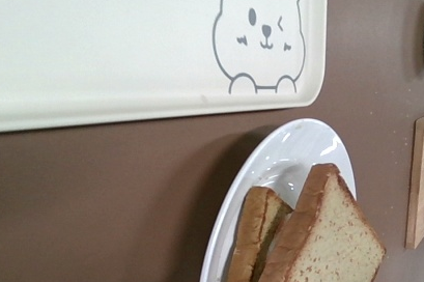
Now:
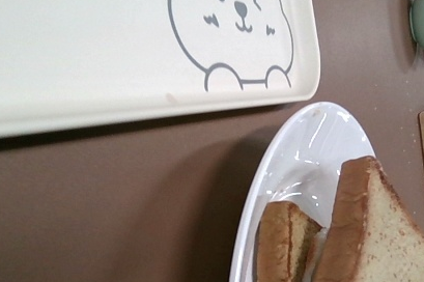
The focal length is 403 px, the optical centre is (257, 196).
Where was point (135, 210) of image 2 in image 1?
[167, 175]
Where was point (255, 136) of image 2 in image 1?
[259, 131]
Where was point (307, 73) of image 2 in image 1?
[311, 83]
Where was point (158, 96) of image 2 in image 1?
[194, 98]
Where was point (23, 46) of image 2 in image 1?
[118, 62]
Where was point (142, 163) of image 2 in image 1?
[177, 143]
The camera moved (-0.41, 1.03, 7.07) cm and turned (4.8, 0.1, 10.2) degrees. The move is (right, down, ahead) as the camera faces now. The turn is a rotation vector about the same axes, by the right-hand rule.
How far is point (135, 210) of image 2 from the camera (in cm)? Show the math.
Match in image 1: (167, 175)
Lens distortion: small
Without the rotation = (167, 175) rotated by (-4.8, -0.1, -10.2) degrees = (167, 225)
Shift in x = 167 - 135 = 32 px
Pixels from centre = 167 - 257 = -90 px
Depth = (focal length * move right - pixels from centre * move ahead) / shift = (403 * (-0.41) - (-90) * 7.07) / 32 = (-165.23 - (-636.3)) / 32 = 471.07 / 32 = 14.7 cm
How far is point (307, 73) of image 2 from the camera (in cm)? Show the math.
Match in image 1: (311, 83)
Lens distortion: small
Without the rotation = (311, 83) rotated by (-4.8, -0.1, -10.2) degrees = (292, 111)
Shift in y = 111 - 73 = 38 px
Pixels from centre = 111 - 196 = -85 px
Depth = (focal length * move down - pixels from centre * move ahead) / shift = (403 * 1.03 - (-85) * 7.07) / 38 = (415.09 - (-600.95)) / 38 = 1016.04 / 38 = 26.7 cm
